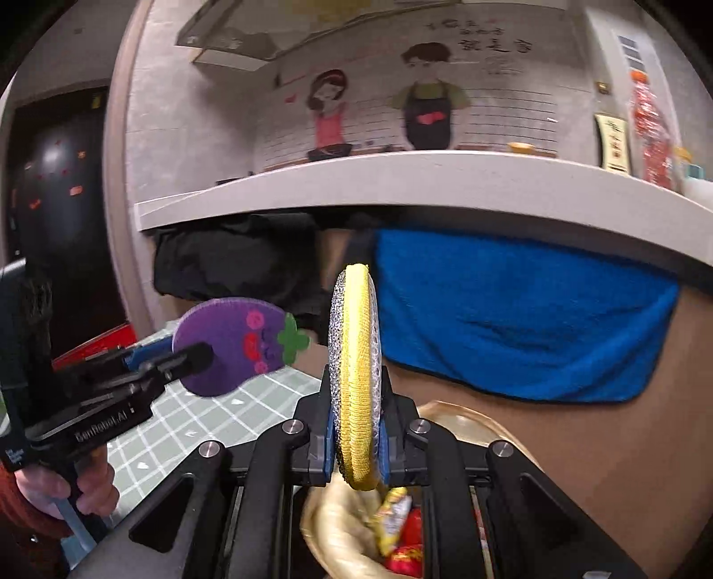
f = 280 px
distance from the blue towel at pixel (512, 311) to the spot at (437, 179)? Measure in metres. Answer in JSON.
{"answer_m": 0.14}
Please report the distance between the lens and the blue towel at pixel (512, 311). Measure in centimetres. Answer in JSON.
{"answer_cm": 24}
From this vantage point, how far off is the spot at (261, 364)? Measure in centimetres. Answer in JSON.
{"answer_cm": 19}
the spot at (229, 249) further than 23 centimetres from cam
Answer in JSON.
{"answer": true}
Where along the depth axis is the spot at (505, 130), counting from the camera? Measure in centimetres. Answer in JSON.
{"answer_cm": 58}
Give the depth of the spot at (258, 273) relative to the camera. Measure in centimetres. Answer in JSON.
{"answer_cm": 40}
